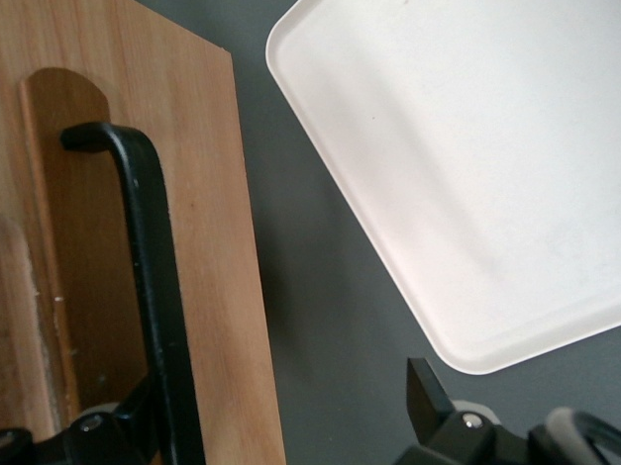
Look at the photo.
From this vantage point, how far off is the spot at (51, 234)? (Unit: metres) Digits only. 0.131
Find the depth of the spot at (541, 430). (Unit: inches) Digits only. 3.6
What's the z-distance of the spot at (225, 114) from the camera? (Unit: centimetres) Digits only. 23.4
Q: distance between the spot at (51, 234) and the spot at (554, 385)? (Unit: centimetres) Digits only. 36.7
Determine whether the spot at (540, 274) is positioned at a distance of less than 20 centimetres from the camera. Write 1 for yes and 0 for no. 0
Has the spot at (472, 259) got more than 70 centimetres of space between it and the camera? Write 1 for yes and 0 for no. 0
